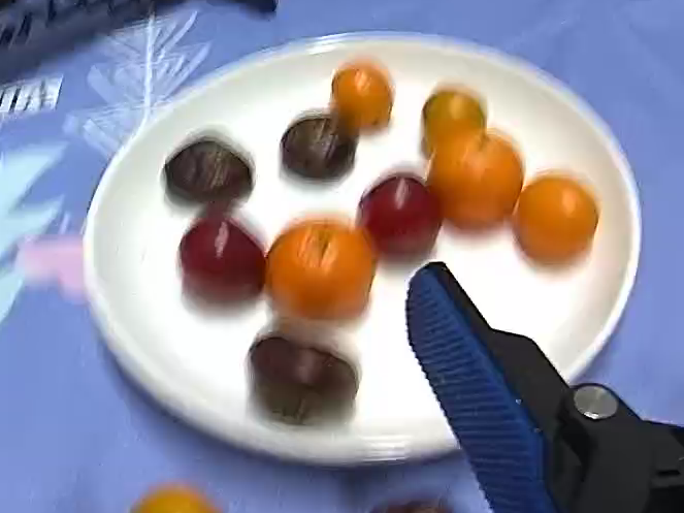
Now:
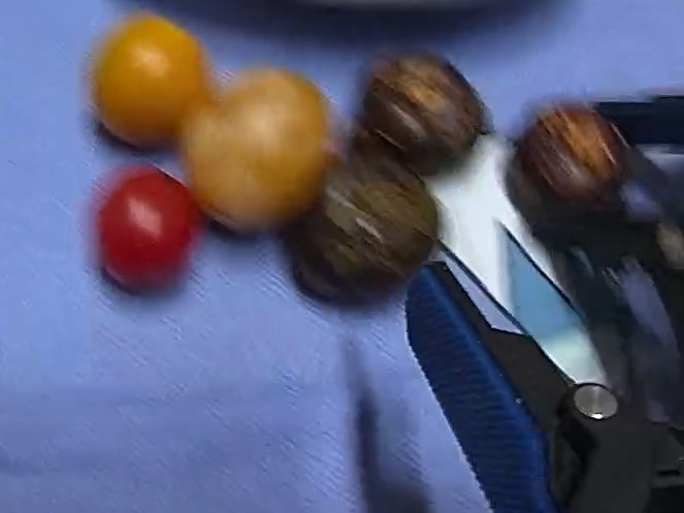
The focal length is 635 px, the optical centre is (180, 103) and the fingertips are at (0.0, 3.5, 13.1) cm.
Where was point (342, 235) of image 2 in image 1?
out of view
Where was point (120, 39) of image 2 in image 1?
[147, 506]
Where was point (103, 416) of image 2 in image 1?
out of view
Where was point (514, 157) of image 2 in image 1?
out of view
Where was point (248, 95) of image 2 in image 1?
out of view
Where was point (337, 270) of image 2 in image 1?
out of view
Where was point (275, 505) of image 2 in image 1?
out of view
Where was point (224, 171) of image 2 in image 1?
out of view
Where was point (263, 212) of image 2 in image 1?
out of view
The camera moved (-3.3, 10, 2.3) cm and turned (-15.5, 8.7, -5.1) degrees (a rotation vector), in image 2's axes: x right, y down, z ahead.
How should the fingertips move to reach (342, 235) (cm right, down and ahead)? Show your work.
Same point in image 1: out of view, so can't triangulate
Depth ~ 14.7 cm
Right of the camera ~ 3.9 cm
Down from the camera ~ 3.2 cm
Offset = (right, down, depth) - fingertips = (3.9, 3.2, 14.7) - (0.0, 3.5, 13.1) = (3.9, -0.3, 1.6) cm
Between the fingers? no
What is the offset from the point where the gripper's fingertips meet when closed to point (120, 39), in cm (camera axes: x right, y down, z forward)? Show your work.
Same point in image 1: (147, 506)
Lens distortion: too large to triangulate
Depth ~ 17.8 cm
Right of the camera = (x - centre x) * depth / focal length = (120 - 180) * 17.8 / 635 = -1.7 cm
Down from the camera = (y - centre y) * depth / focal length = (39 - 103) * 17.8 / 635 = -1.8 cm
Offset = (right, down, depth) - fingertips = (-1.7, -1.8, 17.8) - (0.0, 3.5, 13.1) = (-1.7, -5.3, 4.7) cm
Between the fingers? no
